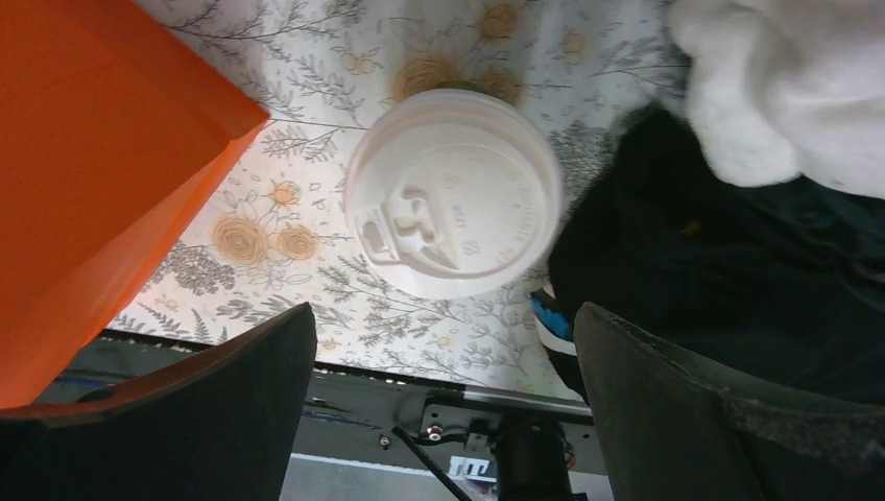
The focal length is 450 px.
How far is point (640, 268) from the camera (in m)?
0.25
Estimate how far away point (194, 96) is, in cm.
22.9
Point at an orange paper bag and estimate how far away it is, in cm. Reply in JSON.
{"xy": [130, 127], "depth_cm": 18.5}
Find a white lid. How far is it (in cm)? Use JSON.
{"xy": [453, 188], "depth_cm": 17.3}
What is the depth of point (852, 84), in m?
0.14
